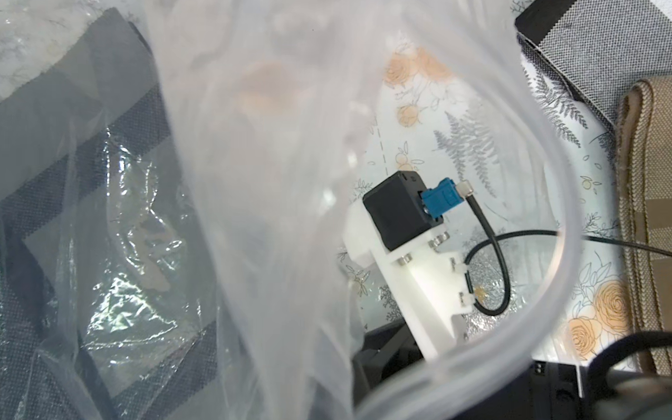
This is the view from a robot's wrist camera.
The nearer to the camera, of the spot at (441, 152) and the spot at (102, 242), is the spot at (102, 242).
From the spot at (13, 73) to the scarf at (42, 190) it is 10 cm.
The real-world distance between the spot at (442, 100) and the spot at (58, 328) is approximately 32 cm.
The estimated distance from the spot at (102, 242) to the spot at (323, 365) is 19 cm.
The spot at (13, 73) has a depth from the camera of 27 cm.
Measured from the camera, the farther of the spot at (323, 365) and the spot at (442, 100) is the spot at (442, 100).
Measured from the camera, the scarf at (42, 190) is 25 cm away.
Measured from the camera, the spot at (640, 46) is 27 cm away.
